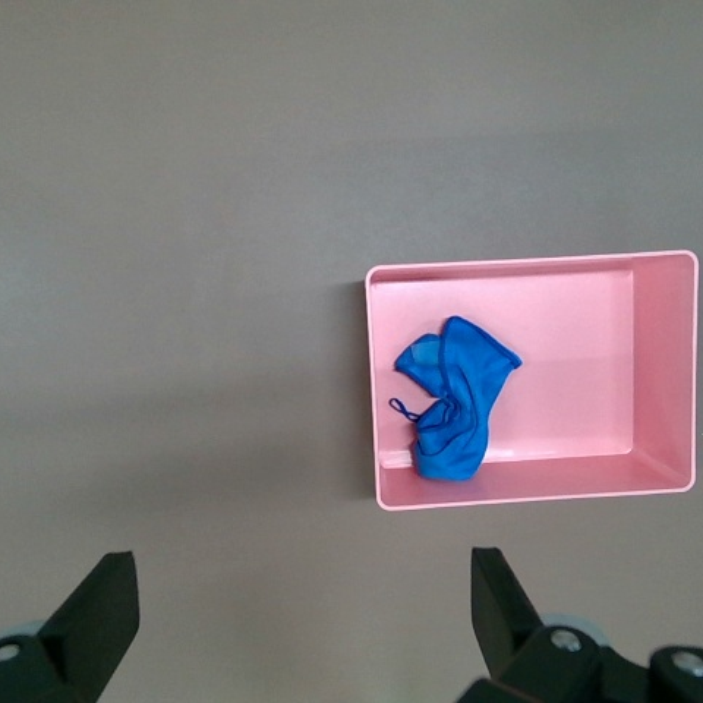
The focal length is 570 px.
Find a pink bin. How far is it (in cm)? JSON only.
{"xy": [593, 421], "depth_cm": 65.4}
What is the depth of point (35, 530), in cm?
66.5
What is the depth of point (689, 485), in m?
0.567
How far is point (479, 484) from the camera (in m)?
0.606
